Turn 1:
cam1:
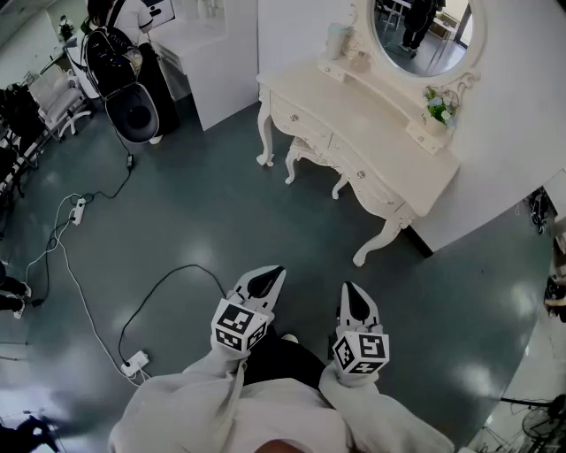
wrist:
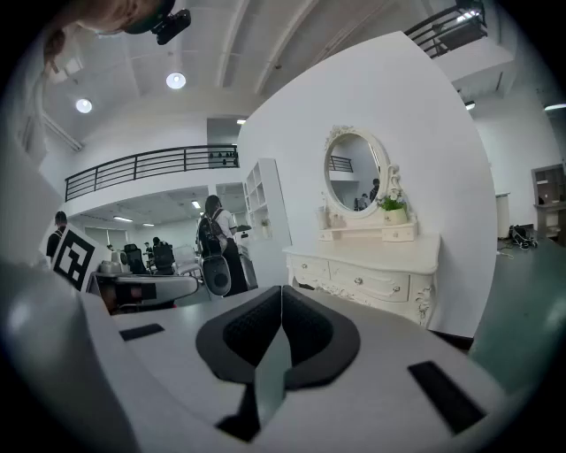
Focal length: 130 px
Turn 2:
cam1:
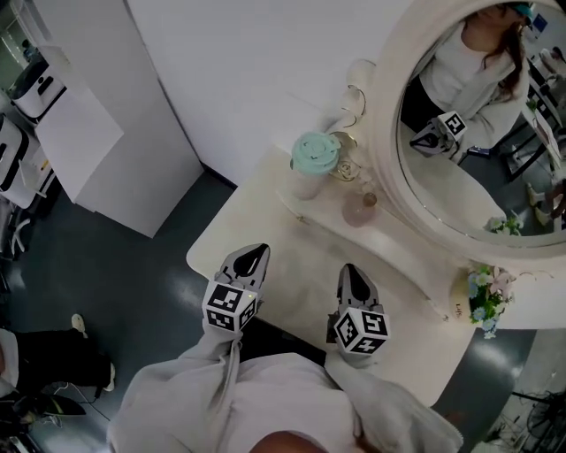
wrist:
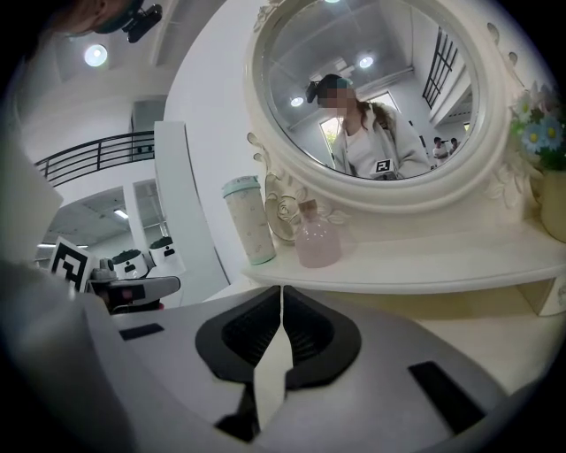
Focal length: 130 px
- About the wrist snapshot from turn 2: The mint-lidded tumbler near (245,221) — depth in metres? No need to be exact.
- 0.3 m
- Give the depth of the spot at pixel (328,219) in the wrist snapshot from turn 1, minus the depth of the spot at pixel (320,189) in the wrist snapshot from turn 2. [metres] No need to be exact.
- 0.9 m
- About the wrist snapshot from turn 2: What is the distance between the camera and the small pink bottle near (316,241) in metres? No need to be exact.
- 0.2 m
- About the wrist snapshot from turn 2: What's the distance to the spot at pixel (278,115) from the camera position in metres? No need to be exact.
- 0.3 m
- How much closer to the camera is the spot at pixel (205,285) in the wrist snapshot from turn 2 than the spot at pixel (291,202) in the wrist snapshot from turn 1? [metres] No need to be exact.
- 0.8 m
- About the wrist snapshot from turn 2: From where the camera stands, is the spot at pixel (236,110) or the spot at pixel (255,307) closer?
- The spot at pixel (255,307)
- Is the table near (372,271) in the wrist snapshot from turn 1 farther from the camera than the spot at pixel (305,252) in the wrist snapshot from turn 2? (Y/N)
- Y
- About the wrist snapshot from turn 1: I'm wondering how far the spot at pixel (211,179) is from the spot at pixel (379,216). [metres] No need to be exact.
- 4.0 m
